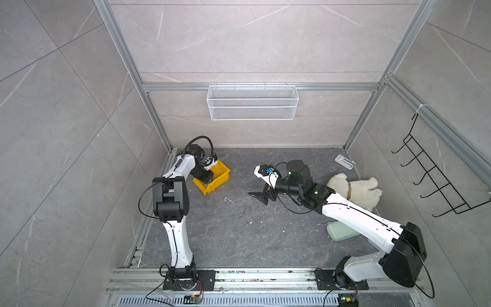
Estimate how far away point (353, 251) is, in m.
0.827
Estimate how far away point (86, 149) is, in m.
0.643
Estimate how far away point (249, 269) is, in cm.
77.9
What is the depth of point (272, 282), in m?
0.753
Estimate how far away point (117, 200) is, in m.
0.796
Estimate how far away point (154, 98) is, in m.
1.004
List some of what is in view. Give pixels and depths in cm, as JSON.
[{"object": "white wire mesh basket", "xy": [225, 104], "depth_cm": 102.9}]
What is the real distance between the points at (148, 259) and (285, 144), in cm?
98.3
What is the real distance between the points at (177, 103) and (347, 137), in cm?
106.6
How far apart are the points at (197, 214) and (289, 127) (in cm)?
73.6
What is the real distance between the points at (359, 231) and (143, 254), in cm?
85.4
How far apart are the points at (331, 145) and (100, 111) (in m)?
1.259
